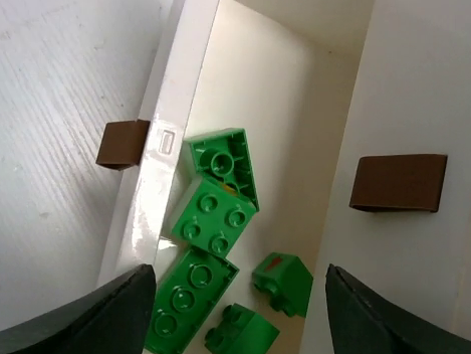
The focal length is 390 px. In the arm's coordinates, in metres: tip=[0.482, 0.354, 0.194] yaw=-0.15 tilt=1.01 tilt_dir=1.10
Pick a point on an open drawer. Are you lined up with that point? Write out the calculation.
Open drawer: at (266, 94)
Spot straight below the gripper: (187, 266)
Gap right in the image ≈ 0.050 m
Gap up in the image ≈ 0.105 m
Image right, in the arm's axes = (cos(yaw), sin(yaw)) = (cos(-0.15), sin(-0.15)) = (0.989, -0.149)
Image up, in the arm's axes = (-sin(yaw), cos(yaw)) = (0.149, 0.989)
Move = gap right · image right + gap up · image up = 0.050 · (0.989, -0.149) + 0.105 · (0.149, 0.989) = (0.065, 0.096) m
New position = tip + move = (0.482, 0.354) + (0.065, 0.096) = (0.547, 0.450) m
Distance to move = √(0.065² + 0.096²) = 0.116 m
Lined up (within 0.02 m)? 0.116 ≥ 0.02, so no
